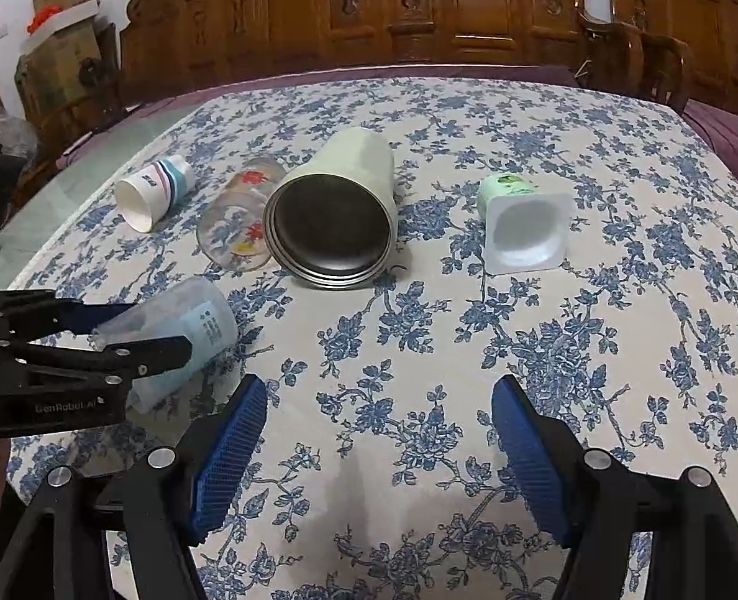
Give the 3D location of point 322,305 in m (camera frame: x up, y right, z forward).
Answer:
(-0.004, -0.033, 0.271)

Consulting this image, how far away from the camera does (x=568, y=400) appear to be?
19.3 centimetres

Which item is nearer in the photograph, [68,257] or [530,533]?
[530,533]

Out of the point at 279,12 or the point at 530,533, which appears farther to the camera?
the point at 279,12

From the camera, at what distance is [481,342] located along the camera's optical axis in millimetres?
231

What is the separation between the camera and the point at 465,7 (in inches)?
38.30

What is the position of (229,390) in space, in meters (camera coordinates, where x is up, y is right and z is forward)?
(-0.059, -0.090, 0.232)

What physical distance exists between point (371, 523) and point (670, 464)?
16.9 cm

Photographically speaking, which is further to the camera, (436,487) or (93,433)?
(93,433)

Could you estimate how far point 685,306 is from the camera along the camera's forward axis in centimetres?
21.7

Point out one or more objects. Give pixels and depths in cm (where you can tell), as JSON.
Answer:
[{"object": "yogurt pot", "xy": [520, 226], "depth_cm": 24.5}, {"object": "blue plastic cup", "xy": [204, 325], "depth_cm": 21.5}, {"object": "striped paper cup", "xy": [152, 194], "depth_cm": 35.7}, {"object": "cream mug", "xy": [337, 219], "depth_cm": 27.6}, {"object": "flowered glass", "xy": [241, 222]}, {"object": "flowered cloth", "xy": [598, 362], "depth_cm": 20.6}]

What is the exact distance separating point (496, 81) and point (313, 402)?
2.094 feet

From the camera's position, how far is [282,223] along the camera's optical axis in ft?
0.853

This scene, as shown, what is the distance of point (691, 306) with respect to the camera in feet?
0.706

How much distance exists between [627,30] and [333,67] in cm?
104.2

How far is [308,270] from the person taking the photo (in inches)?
10.98

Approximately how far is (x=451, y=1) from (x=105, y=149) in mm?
1149

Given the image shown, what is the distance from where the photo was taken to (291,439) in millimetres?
204
